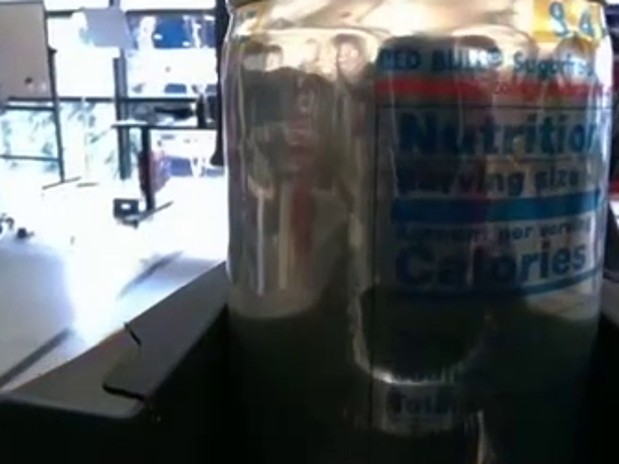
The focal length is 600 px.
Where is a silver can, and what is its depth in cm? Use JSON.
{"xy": [416, 76], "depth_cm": 6.4}
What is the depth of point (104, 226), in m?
4.499
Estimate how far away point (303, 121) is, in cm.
6.8
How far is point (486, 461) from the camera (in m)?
0.072
